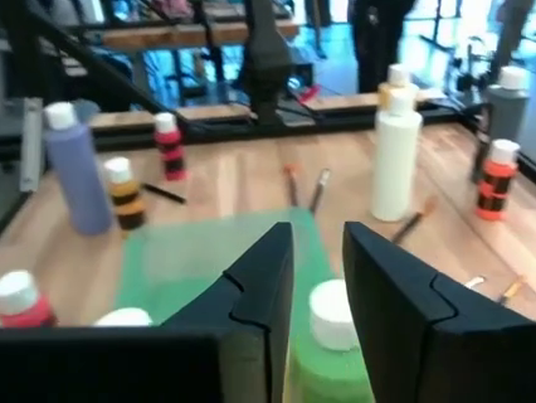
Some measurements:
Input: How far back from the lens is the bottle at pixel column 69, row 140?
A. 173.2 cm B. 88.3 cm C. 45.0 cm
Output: C. 45.0 cm
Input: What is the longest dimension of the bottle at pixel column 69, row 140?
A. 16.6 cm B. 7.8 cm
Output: A. 16.6 cm
